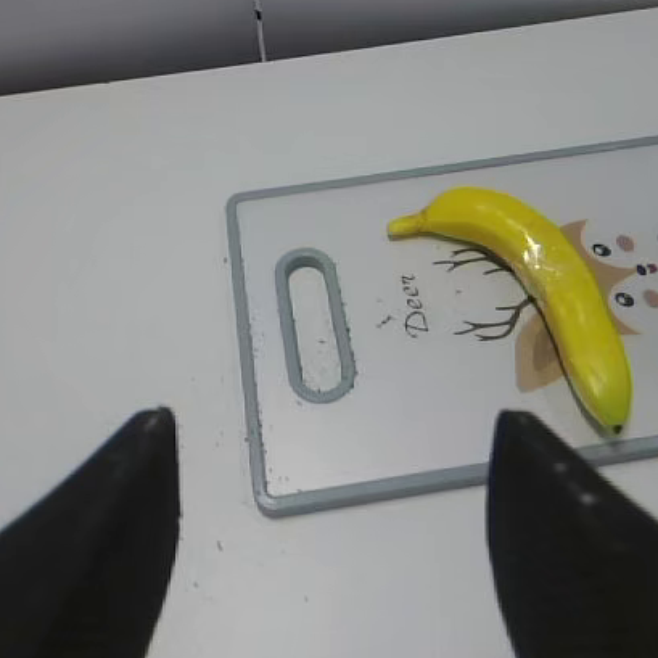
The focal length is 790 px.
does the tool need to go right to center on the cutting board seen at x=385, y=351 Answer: Yes.
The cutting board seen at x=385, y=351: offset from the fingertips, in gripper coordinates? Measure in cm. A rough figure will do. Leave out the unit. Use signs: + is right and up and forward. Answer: (4, -15, 33)
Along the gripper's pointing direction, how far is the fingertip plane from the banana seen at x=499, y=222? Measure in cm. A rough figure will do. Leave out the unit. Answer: 37
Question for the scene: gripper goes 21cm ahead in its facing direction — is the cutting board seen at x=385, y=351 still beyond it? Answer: Yes.
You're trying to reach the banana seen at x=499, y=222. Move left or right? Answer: right
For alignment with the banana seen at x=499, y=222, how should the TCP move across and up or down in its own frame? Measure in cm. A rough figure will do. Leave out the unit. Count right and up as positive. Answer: (11, -8)
